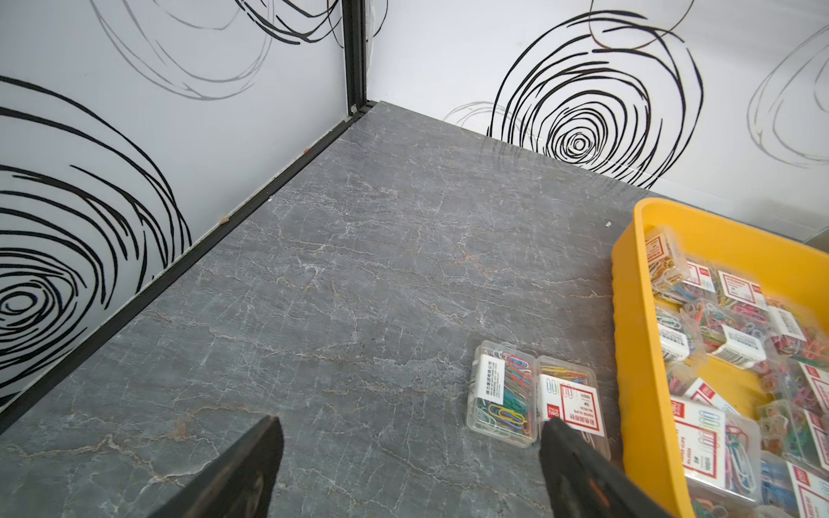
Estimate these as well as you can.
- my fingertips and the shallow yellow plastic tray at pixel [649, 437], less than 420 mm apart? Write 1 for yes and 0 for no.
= 1
